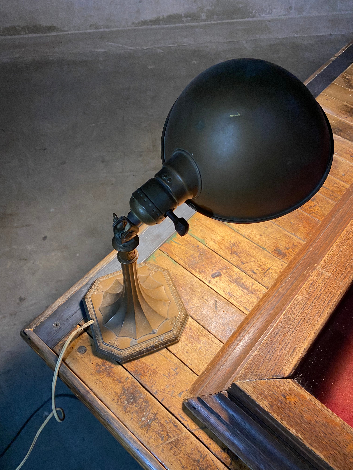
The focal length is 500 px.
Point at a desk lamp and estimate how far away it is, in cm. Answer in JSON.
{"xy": [220, 178], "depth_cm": 48.3}
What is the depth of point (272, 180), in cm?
47.8
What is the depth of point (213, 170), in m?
0.48
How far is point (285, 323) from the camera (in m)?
0.61
